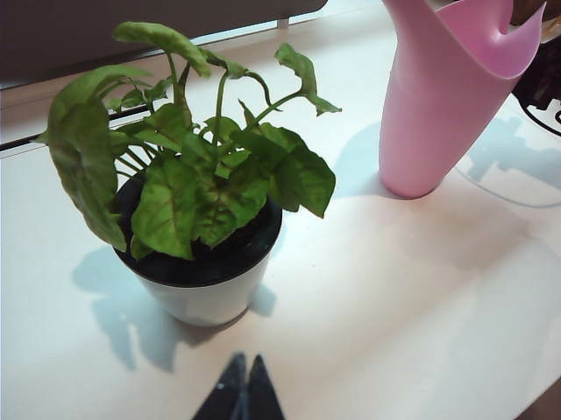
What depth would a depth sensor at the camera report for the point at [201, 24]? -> It's 0.685 metres away.
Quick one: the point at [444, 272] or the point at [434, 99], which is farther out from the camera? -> It's the point at [444, 272].
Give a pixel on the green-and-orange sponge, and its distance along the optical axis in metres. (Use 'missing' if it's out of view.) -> missing
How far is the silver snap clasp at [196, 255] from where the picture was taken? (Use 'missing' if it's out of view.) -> missing
